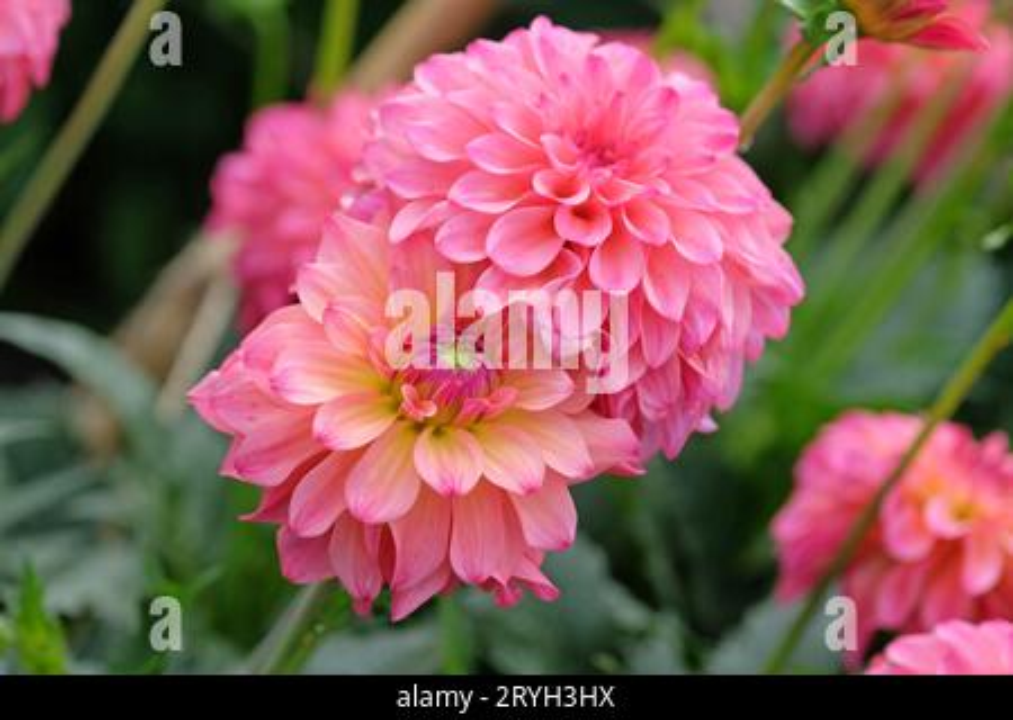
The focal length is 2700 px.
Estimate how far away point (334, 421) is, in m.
0.629
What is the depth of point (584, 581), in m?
0.922
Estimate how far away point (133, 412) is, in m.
1.006
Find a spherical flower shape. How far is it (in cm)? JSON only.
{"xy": [404, 437], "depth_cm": 64.6}
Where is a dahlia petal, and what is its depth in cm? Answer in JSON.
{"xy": [422, 541], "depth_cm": 63.8}
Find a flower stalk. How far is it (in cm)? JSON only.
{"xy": [775, 91], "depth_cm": 69.9}
